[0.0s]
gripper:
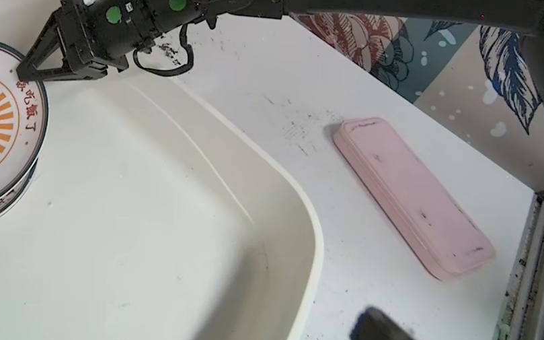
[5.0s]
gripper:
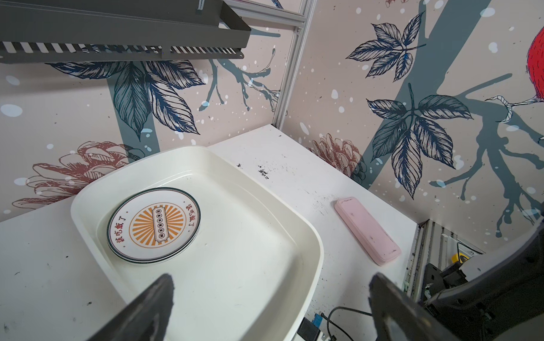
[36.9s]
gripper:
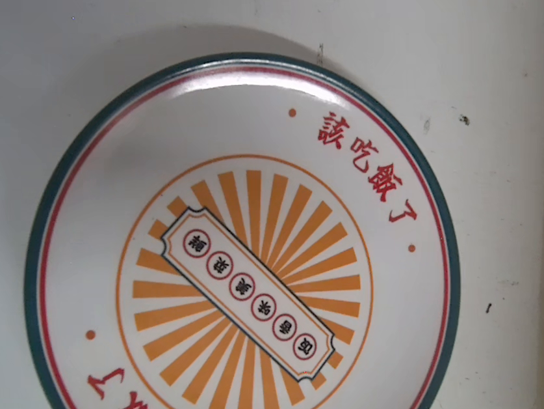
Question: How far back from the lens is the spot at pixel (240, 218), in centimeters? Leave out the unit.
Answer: 19.8

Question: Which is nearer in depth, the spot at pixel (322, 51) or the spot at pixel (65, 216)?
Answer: spot at pixel (65, 216)

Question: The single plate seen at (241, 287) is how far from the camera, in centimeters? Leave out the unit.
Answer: 19.3

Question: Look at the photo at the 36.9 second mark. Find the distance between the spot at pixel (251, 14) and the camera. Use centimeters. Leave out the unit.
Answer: 21.3

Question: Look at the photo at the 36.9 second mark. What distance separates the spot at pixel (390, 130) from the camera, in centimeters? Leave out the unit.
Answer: 20.5

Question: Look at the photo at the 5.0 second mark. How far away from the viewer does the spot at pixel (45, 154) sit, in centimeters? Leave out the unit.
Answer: 41.5

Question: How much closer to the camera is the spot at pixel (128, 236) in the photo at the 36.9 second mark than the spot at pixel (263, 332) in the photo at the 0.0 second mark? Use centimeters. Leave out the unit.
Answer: 25.7

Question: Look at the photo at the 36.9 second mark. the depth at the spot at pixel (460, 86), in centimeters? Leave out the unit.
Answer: 23.4

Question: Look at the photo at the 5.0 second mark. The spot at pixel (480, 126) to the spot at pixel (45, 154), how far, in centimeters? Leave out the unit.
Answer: 106.3

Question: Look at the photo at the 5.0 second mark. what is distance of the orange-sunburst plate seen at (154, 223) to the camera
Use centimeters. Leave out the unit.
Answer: 45.2

